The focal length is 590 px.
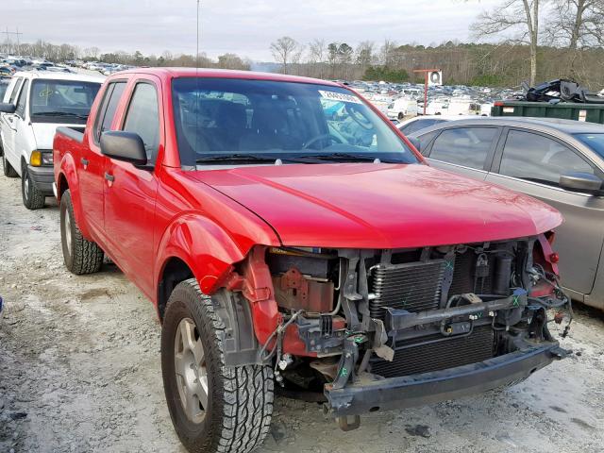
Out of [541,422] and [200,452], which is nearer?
[200,452]

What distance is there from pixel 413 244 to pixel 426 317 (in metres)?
0.38

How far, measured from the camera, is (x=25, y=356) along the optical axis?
4.00 m

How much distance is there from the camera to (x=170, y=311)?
3.01 meters

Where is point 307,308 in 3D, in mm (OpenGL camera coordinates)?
(23, -356, -2574)

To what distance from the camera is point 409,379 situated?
254 centimetres

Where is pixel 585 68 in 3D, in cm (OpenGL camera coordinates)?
(1284, 716, -2670)

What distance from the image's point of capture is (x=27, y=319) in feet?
15.3

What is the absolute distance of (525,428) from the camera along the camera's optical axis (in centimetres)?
334

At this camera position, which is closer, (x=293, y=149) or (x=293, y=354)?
(x=293, y=354)

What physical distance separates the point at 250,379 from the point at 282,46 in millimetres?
3586

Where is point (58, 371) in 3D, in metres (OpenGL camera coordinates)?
(-1.57, -0.93, -3.80)

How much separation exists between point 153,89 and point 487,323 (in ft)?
8.30

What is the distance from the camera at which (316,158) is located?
3686 mm

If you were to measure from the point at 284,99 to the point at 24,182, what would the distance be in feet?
20.1

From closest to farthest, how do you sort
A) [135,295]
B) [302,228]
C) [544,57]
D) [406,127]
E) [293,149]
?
[302,228] < [293,149] < [135,295] < [406,127] < [544,57]

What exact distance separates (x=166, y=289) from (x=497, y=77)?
32207 millimetres

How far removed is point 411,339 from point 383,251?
0.48 meters

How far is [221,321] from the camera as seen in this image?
2584 mm

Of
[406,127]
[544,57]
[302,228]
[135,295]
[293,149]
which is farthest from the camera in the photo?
[544,57]

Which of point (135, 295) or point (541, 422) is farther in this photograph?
point (135, 295)

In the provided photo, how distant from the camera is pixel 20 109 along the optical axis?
30.3ft

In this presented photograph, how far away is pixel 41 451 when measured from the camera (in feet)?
9.70
